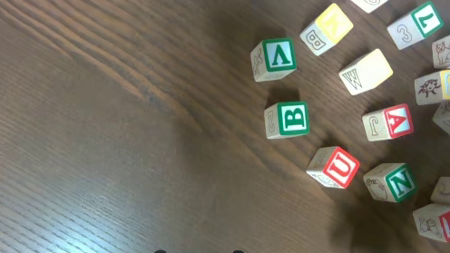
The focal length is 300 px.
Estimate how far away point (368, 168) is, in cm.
31.5
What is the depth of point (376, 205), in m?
0.316
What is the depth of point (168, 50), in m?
0.282
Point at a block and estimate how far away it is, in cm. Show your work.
Pixel: (334, 166)
Opposite edges: (314, 156), (352, 178)
Size in pixels = √((352 - 314)² + (178 - 156)²) = 44 px
Real size ≈ 4.1 cm
Distance from the camera = focal length · real size / size in pixels = 300 · 4.1 / 44 = 28.0 cm
